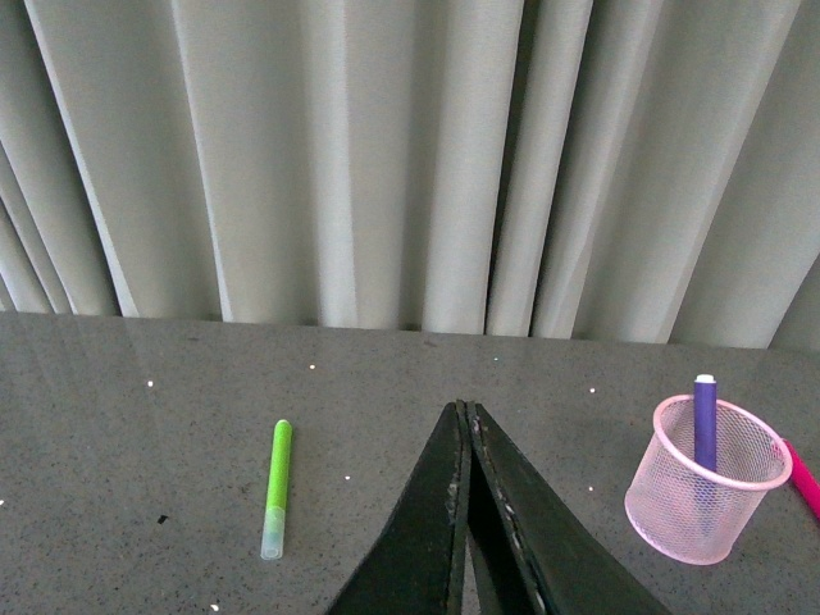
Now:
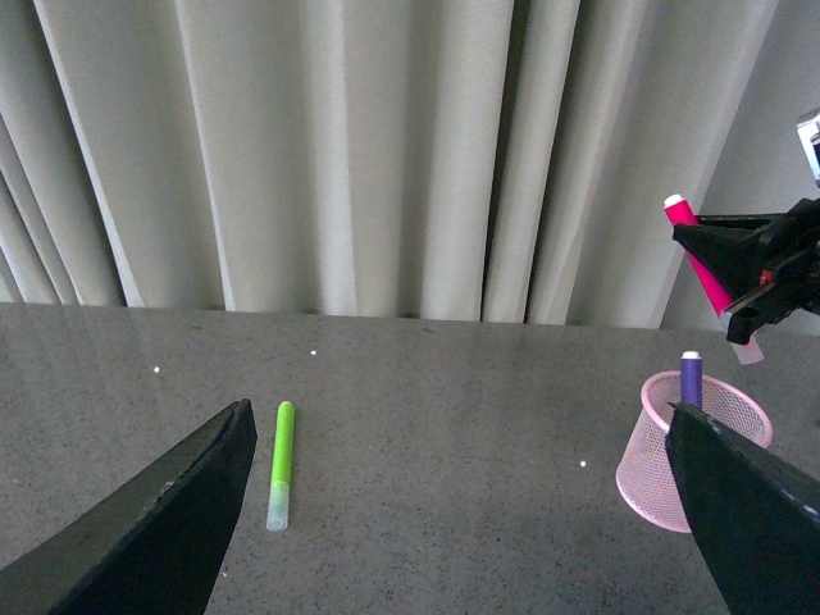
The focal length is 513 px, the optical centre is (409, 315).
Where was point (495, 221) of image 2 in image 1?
[500, 231]
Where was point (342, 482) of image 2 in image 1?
[340, 506]
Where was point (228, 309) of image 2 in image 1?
[225, 320]
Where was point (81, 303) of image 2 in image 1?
[75, 312]
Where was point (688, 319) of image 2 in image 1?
[697, 333]
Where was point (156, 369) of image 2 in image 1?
[150, 383]
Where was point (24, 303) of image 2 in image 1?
[17, 311]
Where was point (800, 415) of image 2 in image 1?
[815, 437]
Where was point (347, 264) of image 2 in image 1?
[348, 275]
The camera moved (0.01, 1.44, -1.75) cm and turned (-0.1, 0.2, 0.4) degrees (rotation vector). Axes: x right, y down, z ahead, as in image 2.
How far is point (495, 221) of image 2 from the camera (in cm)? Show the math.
In image 1: (500, 231)
Lens distortion: small
Without the rotation = (500, 231) rotated by (0.1, -0.2, -0.4) degrees = (498, 230)
Disparity in y = 230 - 221 = 9 px, too small to triangulate
Depth by eye ≈ 61.2 cm
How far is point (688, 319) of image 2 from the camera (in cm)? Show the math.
In image 1: (697, 333)
Lens distortion: small
Without the rotation = (697, 333) rotated by (0.1, -0.2, -0.4) degrees = (695, 330)
Disparity in y = 330 - 319 = 11 px
Pixels from centre = 330 - 315 = 15 px
Depth = (focal length * move down - pixels from centre * move ahead) / disparity = (513 * 1.44 - 15 * (-1.75)) / 11 = (738.72 - (-26.25)) / 11 = 764.97 / 11 = 69.5 cm
